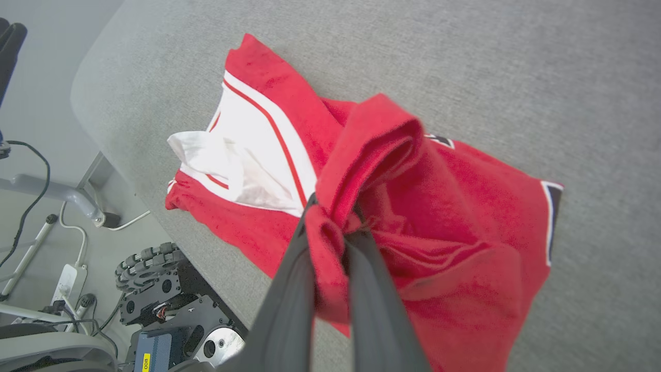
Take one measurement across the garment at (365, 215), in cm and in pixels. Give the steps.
Physical size: about 27.1 cm
Endpoints: (200, 131), (532, 300)
Size in the image = sqrt((532 - 200)^2 + (300 - 131)^2) = 373 px
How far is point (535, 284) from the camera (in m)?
0.134
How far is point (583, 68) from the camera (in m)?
0.155
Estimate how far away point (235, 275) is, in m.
0.220
